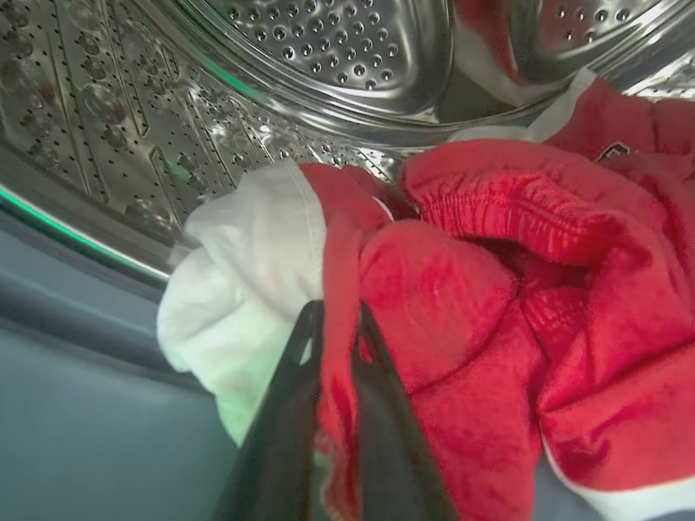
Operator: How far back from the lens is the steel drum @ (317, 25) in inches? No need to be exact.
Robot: roughly 13 in
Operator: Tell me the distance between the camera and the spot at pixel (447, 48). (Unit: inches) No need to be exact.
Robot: roughly 13 in
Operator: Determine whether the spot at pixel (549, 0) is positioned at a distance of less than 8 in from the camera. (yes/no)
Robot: no
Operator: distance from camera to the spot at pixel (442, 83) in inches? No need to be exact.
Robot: roughly 14 in
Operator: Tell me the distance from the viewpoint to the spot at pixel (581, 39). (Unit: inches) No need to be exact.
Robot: roughly 12 in
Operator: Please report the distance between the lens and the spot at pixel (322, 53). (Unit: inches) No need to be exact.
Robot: roughly 13 in
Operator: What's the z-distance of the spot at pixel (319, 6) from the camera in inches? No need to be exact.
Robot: roughly 13 in
